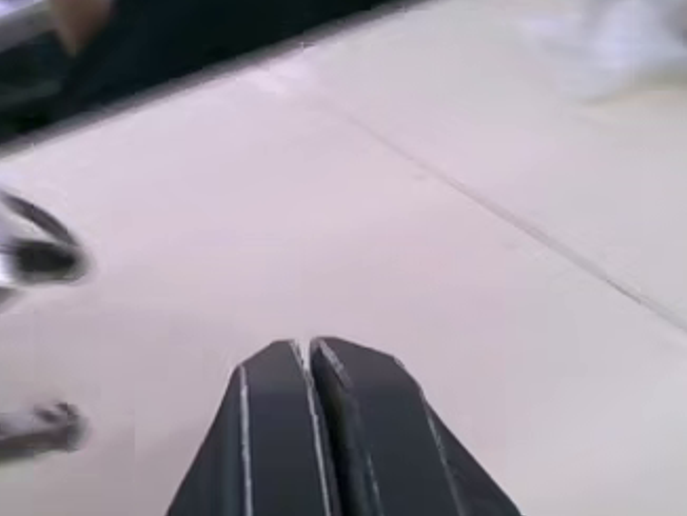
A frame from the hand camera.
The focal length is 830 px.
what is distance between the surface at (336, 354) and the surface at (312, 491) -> ~20 mm
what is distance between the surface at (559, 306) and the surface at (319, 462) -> ~281 mm
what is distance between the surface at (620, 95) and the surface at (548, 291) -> ~179 mm
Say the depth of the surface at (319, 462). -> ~68 mm
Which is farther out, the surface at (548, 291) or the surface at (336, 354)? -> The surface at (548, 291)
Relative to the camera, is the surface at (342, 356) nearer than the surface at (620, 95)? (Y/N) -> Y
